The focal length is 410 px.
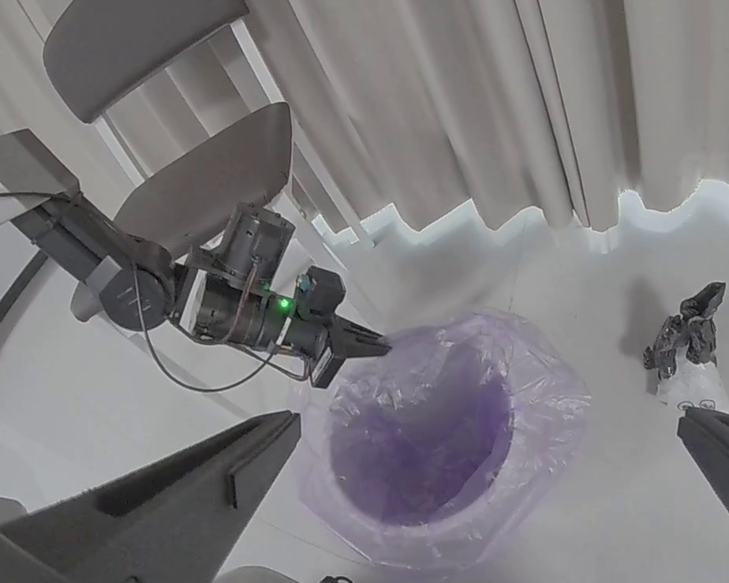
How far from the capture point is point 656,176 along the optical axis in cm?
58.0

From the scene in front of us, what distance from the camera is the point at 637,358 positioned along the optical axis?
543mm

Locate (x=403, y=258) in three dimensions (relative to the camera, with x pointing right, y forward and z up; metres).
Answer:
(0.089, 0.963, 0.077)

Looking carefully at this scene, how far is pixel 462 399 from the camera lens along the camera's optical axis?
505mm

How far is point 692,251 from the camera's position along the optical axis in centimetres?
58.0

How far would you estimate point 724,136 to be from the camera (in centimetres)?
49.4

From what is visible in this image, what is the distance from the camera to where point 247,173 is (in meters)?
0.517

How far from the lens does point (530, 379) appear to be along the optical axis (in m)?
0.392

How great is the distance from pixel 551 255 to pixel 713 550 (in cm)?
58.0

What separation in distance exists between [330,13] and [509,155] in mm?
431

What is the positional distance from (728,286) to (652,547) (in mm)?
435

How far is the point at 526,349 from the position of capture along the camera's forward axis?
41.3cm

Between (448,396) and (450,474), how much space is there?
122mm

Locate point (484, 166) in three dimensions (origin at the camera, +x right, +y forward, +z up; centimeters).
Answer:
(22.3, 73.3, 23.9)

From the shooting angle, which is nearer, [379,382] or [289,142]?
[379,382]

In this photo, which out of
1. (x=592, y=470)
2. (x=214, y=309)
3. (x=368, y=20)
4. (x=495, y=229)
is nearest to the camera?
(x=214, y=309)

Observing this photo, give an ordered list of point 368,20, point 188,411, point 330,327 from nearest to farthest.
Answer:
point 330,327, point 368,20, point 188,411

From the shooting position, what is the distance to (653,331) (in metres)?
0.551

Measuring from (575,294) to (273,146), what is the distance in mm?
560

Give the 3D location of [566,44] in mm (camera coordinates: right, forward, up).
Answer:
(267, 451, 342)

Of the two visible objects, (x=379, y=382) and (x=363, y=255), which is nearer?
(x=379, y=382)

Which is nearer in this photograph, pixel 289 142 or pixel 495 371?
pixel 495 371

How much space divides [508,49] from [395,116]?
0.998 ft
